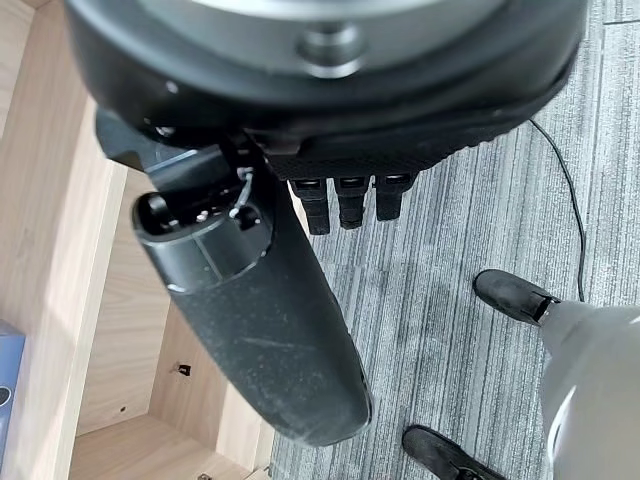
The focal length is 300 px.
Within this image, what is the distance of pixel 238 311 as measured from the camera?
0.071 m

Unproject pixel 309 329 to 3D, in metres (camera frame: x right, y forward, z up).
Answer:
(-0.002, 0.081, -0.021)

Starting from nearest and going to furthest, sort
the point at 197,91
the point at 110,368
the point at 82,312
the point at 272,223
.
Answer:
the point at 197,91 < the point at 272,223 < the point at 82,312 < the point at 110,368

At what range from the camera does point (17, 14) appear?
0.480 meters

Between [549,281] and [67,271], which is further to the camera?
[549,281]

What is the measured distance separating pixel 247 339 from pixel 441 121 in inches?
2.50

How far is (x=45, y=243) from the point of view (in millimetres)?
396

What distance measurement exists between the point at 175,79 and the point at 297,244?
0.044 meters

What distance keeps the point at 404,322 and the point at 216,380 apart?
1.448 ft

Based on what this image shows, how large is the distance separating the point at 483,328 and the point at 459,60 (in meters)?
0.634

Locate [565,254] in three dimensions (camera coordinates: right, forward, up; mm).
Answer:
(444, 540, -7)

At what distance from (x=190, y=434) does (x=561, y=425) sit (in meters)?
0.739

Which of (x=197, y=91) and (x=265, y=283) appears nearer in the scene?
(x=197, y=91)

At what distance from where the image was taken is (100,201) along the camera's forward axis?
356 mm

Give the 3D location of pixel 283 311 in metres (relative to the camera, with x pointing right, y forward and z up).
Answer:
(-0.008, 0.076, -0.015)

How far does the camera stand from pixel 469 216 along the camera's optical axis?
61.4 centimetres

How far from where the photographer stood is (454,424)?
1.891 ft

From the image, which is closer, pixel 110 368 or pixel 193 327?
pixel 193 327

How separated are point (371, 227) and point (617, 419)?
56.7cm

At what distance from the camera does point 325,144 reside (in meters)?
0.062

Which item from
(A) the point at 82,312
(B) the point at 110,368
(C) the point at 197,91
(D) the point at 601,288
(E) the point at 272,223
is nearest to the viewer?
(C) the point at 197,91

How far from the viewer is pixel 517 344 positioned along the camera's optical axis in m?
0.552

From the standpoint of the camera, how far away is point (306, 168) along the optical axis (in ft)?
0.248
